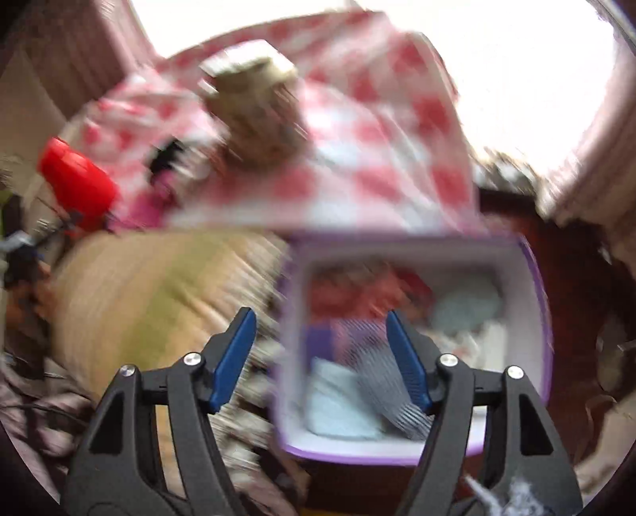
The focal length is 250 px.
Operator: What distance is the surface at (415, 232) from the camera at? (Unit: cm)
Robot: ~27.9 cm
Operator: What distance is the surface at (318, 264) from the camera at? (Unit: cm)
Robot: ~32.5 cm
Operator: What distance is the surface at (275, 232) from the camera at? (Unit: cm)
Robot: ~30.8 cm
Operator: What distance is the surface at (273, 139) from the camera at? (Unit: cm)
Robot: ~31.3 cm
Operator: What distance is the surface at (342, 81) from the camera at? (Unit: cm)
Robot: ~41.0 cm
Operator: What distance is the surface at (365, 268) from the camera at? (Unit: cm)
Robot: ~32.2 cm
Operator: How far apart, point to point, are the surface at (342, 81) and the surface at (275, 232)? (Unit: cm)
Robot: ~34.6 cm
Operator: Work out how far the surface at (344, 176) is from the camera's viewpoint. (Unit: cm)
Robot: ~32.7 cm
